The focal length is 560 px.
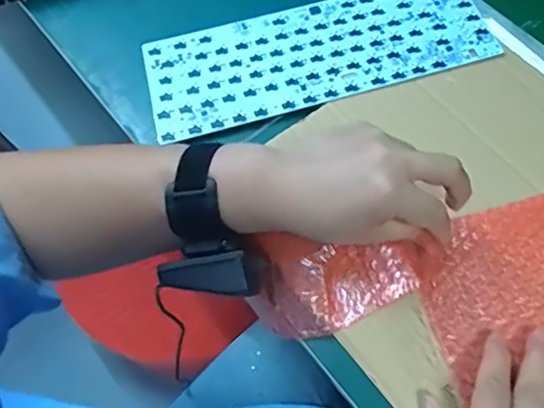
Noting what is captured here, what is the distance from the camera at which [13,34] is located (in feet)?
4.89

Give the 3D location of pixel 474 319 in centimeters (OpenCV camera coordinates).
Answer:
(14.2, 8.1, 37.9)

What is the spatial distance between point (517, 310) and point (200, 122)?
29.1 cm

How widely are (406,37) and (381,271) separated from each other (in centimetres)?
23.1

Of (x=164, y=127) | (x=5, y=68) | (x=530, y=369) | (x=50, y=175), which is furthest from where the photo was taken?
(x=5, y=68)

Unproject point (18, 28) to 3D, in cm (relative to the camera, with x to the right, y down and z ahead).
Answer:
(-63.3, -44.6, 147.8)

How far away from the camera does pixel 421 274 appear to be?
388 mm

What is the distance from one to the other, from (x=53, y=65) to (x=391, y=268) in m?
1.40

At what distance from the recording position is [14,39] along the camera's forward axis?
4.903 feet

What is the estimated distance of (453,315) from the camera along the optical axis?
0.38 m

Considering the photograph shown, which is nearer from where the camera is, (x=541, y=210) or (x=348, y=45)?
(x=541, y=210)

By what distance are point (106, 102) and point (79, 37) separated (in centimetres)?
9.1

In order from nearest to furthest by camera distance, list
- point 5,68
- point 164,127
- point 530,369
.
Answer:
point 530,369 < point 164,127 < point 5,68

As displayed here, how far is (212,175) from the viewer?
370 mm

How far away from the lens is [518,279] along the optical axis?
384 mm

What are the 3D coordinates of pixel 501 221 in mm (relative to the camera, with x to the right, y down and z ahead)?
(173, 13, 405)

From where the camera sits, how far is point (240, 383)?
60.2 centimetres

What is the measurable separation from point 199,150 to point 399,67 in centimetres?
20.5

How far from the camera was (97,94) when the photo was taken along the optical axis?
0.52 metres

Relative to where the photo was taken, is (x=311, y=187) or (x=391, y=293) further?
(x=391, y=293)

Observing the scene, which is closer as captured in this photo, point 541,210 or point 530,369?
point 530,369

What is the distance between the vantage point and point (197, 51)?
52.3 centimetres

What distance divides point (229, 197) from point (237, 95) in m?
0.15
